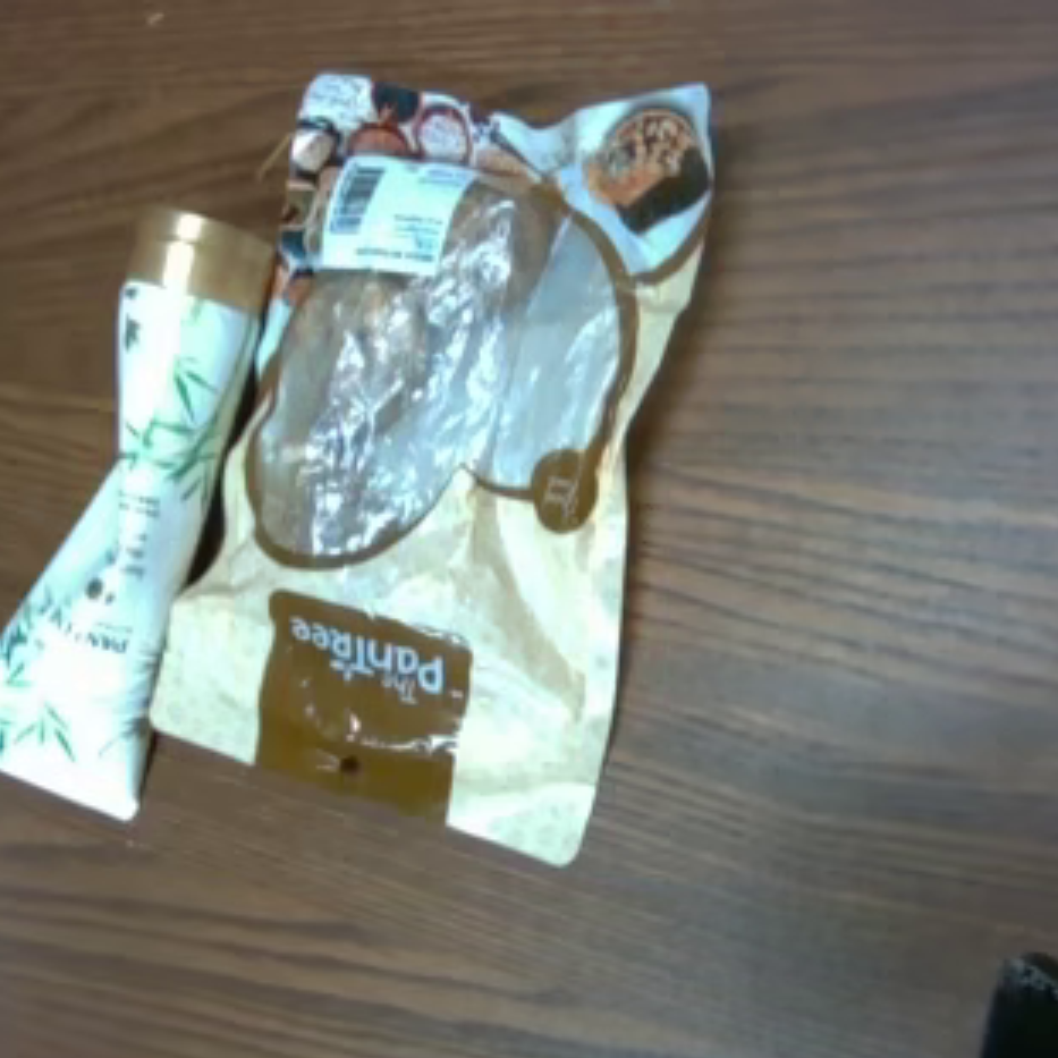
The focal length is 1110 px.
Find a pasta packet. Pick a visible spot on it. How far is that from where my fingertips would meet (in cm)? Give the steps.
Where the fingertips would meet: at (439, 1012), depth ≈ 9.5 cm
Pasta packet: at (396, 624), depth ≈ 34.3 cm
Forward = object depth - fingertip depth = 34.3 - 9.5 = 24.8 cm
Right of the fingertips ≈ -1.4 cm
Down from the fingertips ≈ -3.0 cm
Distance = √(forward² + right² + down²) = √(24.8² + (-1.4)² + (-3.0)²) = 25.0 cm
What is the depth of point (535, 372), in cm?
32.6
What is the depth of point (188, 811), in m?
0.399
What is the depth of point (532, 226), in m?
0.329
